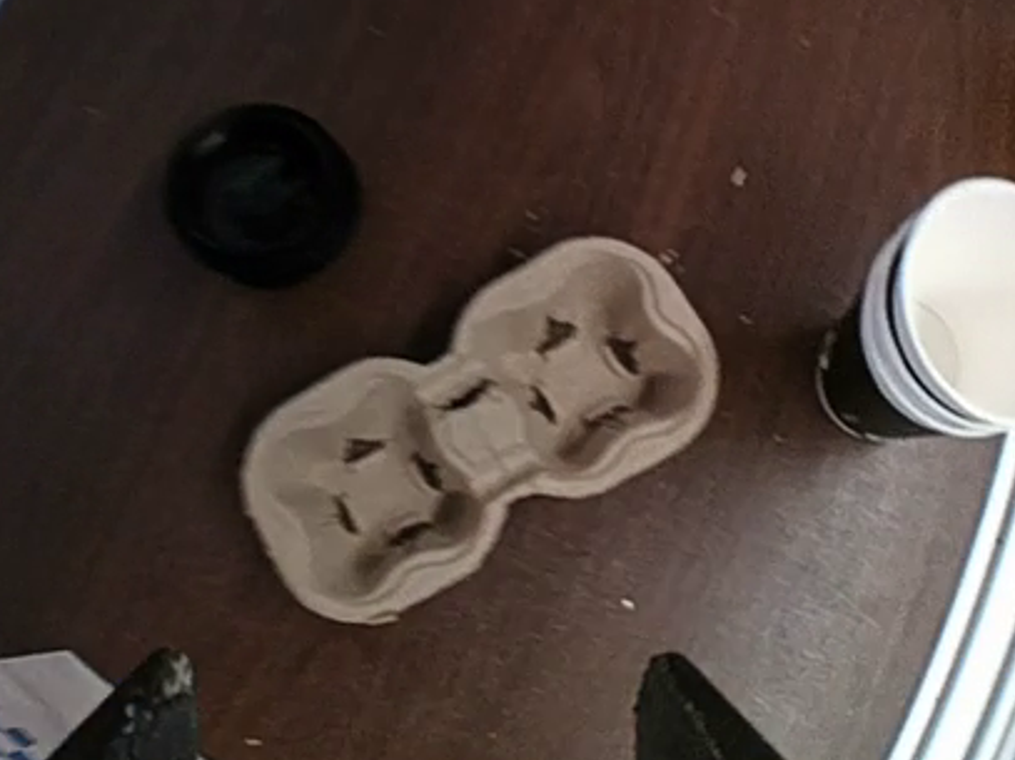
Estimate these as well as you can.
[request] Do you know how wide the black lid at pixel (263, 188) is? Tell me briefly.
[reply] Looks like 9.7 centimetres.
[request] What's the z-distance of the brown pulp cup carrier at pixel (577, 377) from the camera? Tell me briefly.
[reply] Approximately 39.8 centimetres.
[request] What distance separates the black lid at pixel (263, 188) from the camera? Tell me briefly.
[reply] 42.1 centimetres, roughly.
